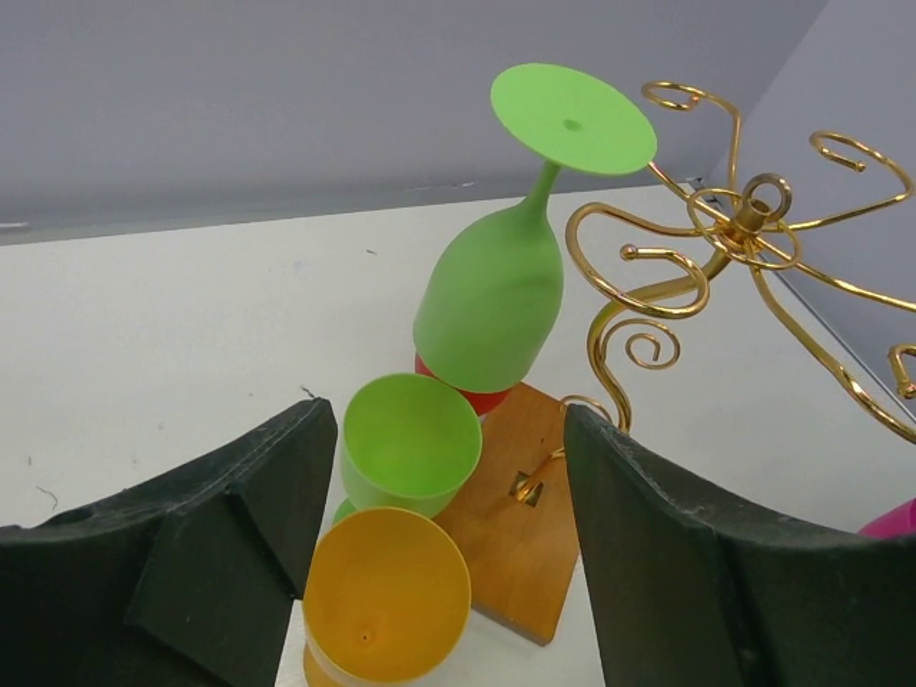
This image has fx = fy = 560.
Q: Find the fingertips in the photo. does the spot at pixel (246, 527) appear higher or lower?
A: lower
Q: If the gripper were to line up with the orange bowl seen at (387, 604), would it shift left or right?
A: left
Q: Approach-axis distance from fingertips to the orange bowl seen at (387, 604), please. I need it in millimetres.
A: 6 mm
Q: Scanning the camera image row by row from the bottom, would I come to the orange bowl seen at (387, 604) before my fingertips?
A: yes
